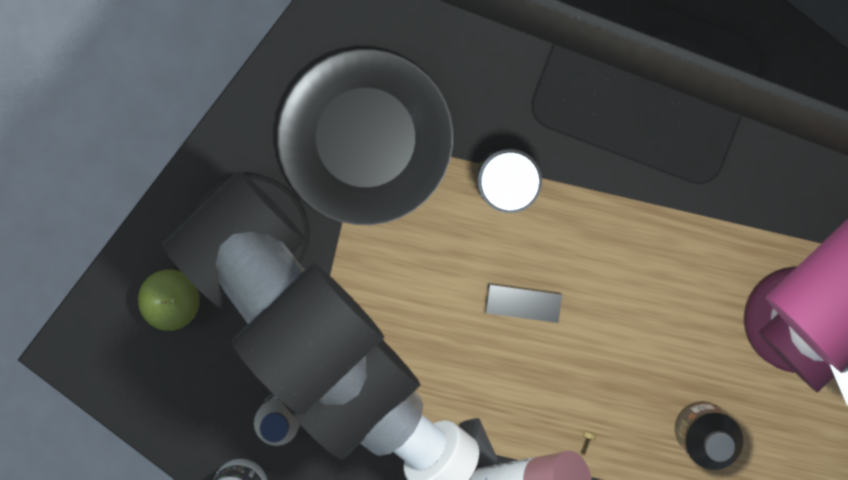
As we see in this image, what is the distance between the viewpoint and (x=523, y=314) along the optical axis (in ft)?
6.78

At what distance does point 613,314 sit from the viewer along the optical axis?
2.10 meters

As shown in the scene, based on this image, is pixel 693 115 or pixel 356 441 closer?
pixel 356 441

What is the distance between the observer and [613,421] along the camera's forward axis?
210.8cm

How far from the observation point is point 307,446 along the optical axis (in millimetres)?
2110

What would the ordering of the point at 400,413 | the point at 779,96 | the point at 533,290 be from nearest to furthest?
the point at 779,96, the point at 400,413, the point at 533,290

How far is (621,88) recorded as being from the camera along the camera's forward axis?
2.08 meters

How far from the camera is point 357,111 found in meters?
2.09

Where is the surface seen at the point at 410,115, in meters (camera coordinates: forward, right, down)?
(2.086, -0.015, -0.136)

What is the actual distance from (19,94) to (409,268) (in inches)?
35.79

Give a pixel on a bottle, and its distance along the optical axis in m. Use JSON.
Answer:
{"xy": [709, 435], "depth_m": 1.987}

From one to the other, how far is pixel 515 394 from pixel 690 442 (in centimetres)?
20.7

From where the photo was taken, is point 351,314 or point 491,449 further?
point 491,449

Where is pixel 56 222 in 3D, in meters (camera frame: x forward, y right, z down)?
(2.774, -0.534, -0.025)

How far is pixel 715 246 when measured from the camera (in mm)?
2098

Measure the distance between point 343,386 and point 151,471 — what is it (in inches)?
41.72

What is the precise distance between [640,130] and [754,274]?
0.666 feet

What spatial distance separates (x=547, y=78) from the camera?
207.9 centimetres
